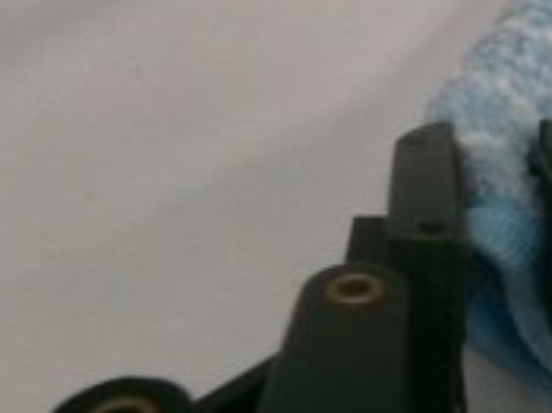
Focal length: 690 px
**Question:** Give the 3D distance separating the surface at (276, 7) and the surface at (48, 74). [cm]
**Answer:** The distance is about 4.3 centimetres.

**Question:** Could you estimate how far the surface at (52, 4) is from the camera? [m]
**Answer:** It's 0.138 metres away.

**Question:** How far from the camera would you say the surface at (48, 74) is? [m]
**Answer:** About 0.134 metres from the camera.

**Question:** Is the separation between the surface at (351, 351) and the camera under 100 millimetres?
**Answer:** yes

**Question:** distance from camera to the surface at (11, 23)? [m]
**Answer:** 0.138 metres from the camera.

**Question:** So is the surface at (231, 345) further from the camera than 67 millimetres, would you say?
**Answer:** yes

